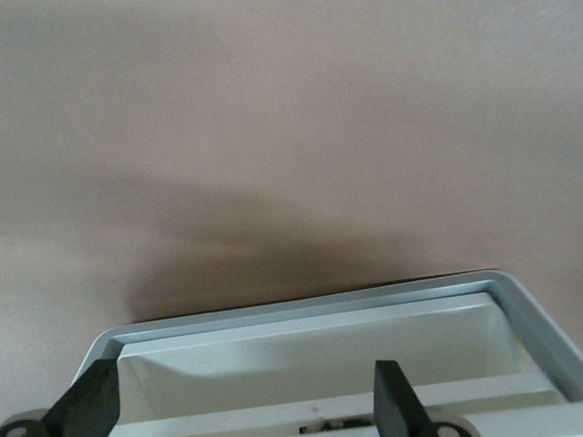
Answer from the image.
camera range to pixel (323, 328) ... 0.284 m.
camera range to the tray seen at (244, 411) ... 0.230 m.
camera range to pixel (542, 93) ... 0.241 m.
camera range to pixel (423, 370) ... 0.302 m.
camera range to pixel (400, 254) ... 0.289 m.
camera range to pixel (362, 391) ... 0.309 m.
